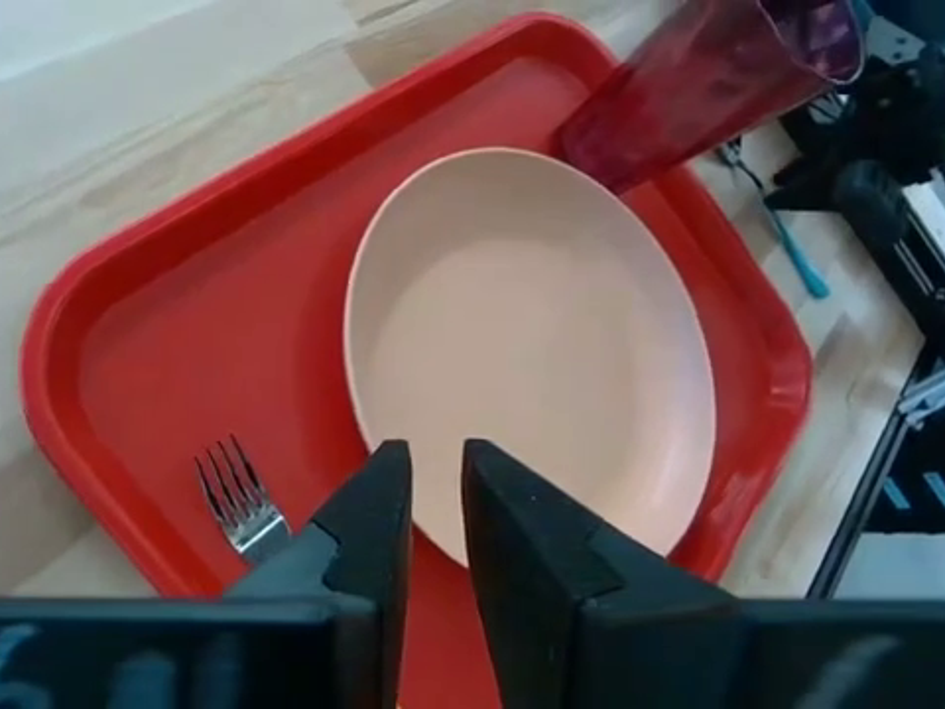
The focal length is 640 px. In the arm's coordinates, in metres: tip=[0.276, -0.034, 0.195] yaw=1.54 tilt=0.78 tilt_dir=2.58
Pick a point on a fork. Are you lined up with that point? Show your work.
Fork: at (247, 513)
Where the gripper would land if lowered straight down: (202, 525)
Gap right in the picture: about 0.019 m
Gap up in the picture: about 0.006 m
Picture right, in the arm's axes = (cos(yaw), sin(yaw)) = (cos(1.54), sin(1.54)) = (0.031, 1.000)
Picture up, in the arm's axes = (-sin(yaw), cos(yaw)) = (-1.000, 0.031)
Move = gap right * picture right + gap up * picture up = 0.019 * (0.031, 1.000) + 0.006 * (-1.000, 0.031) = (-0.005, 0.019) m
Target = tip + move = (0.276, -0.034) + (-0.005, 0.019) = (0.271, -0.015) m
Distance to move = sqrt((-0.005)^2 + 0.019^2) = 0.01965 m
Lined up (within 0.02 m)? 0.01965 < 0.02, so yes
